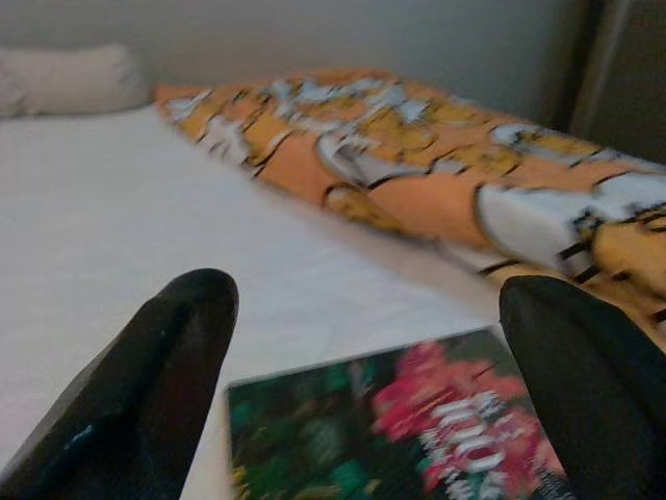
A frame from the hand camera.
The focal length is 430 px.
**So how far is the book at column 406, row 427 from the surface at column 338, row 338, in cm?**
9.5

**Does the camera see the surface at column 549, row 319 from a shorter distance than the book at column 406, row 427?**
Yes

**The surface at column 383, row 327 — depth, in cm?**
33.7

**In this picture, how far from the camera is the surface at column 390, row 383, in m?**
0.280

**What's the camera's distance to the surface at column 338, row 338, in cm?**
32.9

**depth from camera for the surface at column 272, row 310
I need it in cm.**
36.0

